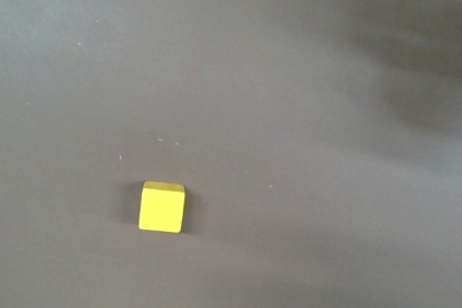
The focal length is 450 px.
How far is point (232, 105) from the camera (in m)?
0.554
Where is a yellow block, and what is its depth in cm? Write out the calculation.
Pixel: (164, 200)
Edge pixels: (140, 204), (184, 209)
Span in pixels = sqrt((184 - 140)^2 + (209 - 204)^2) = 44 px
Actual span ≈ 5.1 cm
Distance from the camera = focal length * actual span / span in pixels = 450 * 5.1 / 44 = 52.2 cm
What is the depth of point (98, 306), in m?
0.589
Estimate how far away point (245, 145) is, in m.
0.563
